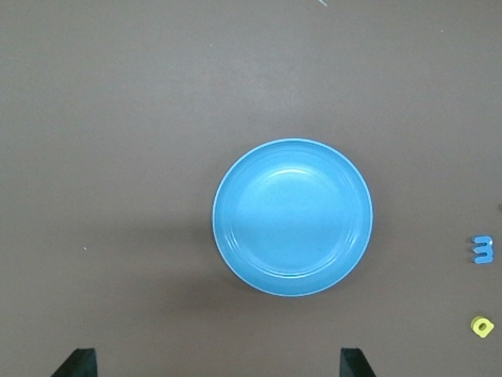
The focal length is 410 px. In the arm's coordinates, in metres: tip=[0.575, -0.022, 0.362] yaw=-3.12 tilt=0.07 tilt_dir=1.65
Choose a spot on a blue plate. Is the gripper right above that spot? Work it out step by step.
Blue plate: at (291, 216)
Going straight down, the gripper lands at: (236, 205)
Gap right in the picture ≈ 0.071 m
Gap up in the picture ≈ -0.018 m
Picture right, in the arm's axes = (cos(yaw), sin(yaw)) = (cos(-3.12), sin(-3.12)) = (-1.000, -0.022)
Picture up, in the arm's axes = (-sin(yaw), cos(yaw)) = (0.022, -1.000)
Move = gap right · picture right + gap up · picture up = 0.071 · (-1.000, -0.022) + (-0.018) · (0.022, -1.000) = (-0.071, 0.016) m
Goal = tip + move = (0.575, -0.022) + (-0.071, 0.016) = (0.504, -0.006) m
Length of the move = √((-0.071)² + 0.016²) = 0.073 m
Lined up (within 0.02 m)? 0.073 ≥ 0.02, so no
